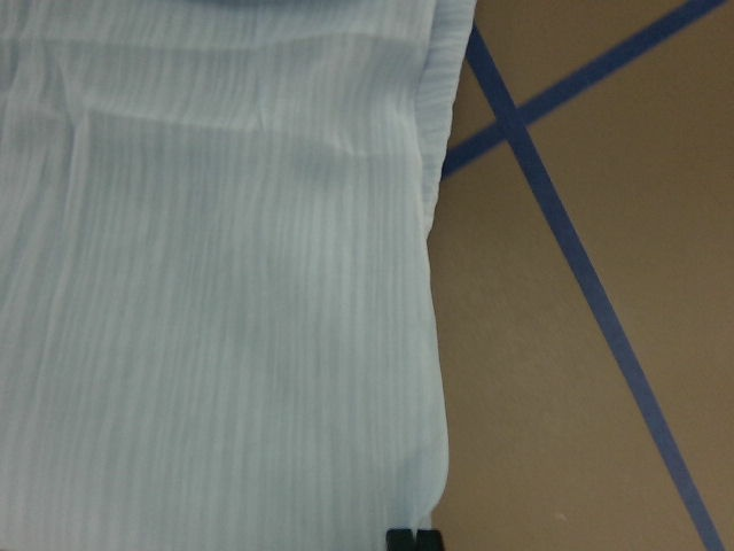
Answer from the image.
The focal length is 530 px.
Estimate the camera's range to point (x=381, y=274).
~8.3 in
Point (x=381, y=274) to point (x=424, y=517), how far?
~3.5 in
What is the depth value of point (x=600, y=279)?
~10.0 in
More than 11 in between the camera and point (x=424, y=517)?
no
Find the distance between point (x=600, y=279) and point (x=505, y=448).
~3.7 in
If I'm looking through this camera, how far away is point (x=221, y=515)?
~8.0 in
